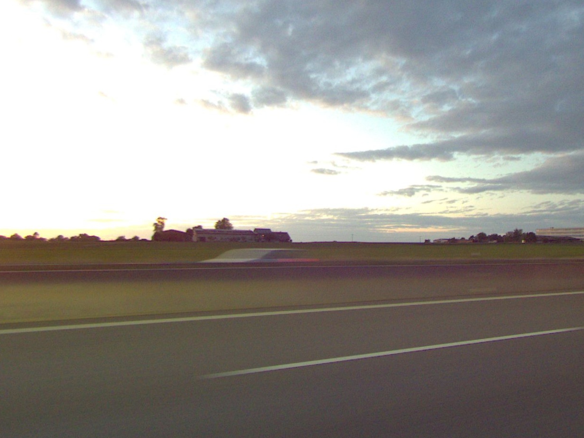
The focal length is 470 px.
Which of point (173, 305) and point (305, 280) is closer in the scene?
point (173, 305)

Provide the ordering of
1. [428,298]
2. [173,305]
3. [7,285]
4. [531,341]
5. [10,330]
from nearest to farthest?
[531,341] < [10,330] < [7,285] < [173,305] < [428,298]

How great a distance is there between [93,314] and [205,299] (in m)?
2.00

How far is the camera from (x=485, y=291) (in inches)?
502

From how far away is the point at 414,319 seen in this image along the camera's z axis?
8537 millimetres

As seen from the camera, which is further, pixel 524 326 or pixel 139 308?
pixel 139 308

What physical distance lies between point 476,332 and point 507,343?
2.58ft

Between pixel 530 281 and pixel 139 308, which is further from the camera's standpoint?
pixel 530 281

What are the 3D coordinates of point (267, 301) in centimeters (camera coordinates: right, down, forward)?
(-50, 167, 992)

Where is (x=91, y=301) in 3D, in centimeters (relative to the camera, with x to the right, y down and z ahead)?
(-354, 141, 863)

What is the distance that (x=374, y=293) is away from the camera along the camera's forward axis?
11.2m

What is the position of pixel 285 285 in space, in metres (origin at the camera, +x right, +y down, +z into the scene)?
(-0.13, 1.41, 10.28)

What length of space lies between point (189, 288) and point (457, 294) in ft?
23.2

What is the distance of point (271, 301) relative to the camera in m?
9.98

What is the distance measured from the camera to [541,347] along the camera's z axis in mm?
6331

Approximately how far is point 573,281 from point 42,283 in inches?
586

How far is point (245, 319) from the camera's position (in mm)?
8528

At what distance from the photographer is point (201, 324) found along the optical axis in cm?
799

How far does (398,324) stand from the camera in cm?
809

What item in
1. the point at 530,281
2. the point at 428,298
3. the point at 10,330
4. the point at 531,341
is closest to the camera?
the point at 531,341

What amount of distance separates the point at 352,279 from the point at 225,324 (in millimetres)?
3986

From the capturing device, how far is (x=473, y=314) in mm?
9164

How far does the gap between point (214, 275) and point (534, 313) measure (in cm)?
673
